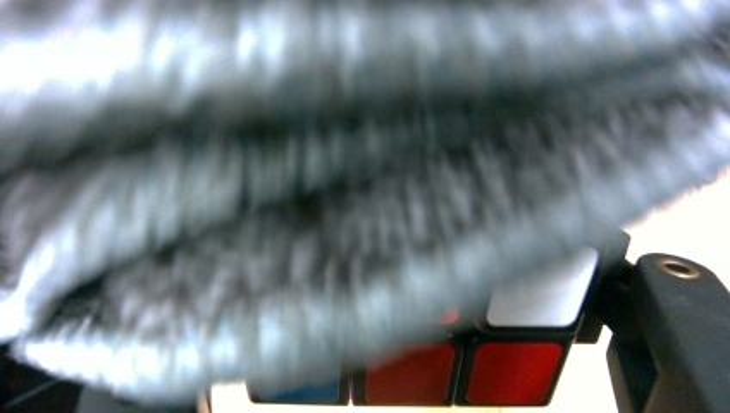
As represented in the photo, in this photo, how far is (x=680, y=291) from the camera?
6.2 centimetres

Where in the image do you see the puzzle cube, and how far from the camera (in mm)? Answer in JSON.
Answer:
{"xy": [481, 365], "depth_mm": 71}

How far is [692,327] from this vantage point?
5.5 cm

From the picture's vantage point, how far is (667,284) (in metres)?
0.06

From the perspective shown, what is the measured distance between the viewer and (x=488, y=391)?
73 millimetres

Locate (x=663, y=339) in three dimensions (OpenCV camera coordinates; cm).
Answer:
(4.5, 2.0, 5.6)

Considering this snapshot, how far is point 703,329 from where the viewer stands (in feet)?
0.18

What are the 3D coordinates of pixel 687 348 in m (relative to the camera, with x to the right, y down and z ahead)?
(0.046, 0.020, 0.053)

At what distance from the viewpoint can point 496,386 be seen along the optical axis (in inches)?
2.88

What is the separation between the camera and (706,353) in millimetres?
52

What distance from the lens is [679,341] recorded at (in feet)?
0.18
